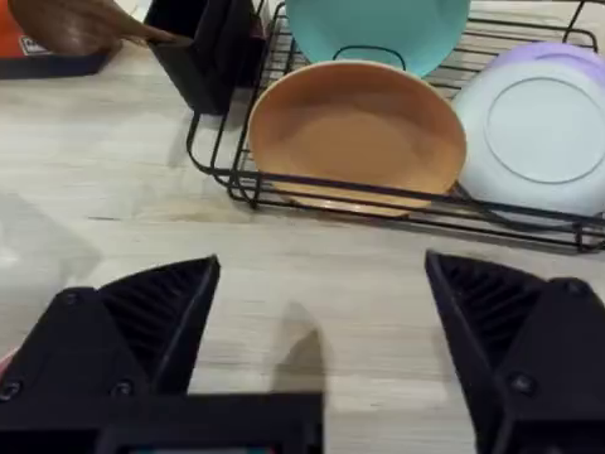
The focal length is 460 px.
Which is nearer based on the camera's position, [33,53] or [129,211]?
[129,211]

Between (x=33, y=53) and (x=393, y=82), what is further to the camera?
(x=33, y=53)

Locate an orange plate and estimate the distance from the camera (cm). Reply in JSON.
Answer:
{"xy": [357, 133], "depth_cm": 38.4}

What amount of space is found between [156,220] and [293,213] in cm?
13.6

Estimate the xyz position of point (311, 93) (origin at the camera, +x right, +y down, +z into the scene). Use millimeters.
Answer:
(7, -103, 354)

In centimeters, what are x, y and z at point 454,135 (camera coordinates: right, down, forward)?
(11.6, -7.0, 34.9)

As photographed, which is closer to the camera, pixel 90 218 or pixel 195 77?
pixel 195 77

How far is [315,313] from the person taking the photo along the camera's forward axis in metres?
0.419

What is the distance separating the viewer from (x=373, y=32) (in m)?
0.479

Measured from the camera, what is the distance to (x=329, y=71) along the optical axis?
322 millimetres

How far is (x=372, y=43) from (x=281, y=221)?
0.215 metres

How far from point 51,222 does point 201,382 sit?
0.745 feet

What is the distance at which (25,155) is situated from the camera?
0.507m

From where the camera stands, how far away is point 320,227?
1.488 feet

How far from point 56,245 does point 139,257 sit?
0.282 feet

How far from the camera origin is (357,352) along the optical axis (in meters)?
0.403

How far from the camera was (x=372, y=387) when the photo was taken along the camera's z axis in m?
0.391

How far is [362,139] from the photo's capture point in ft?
1.275
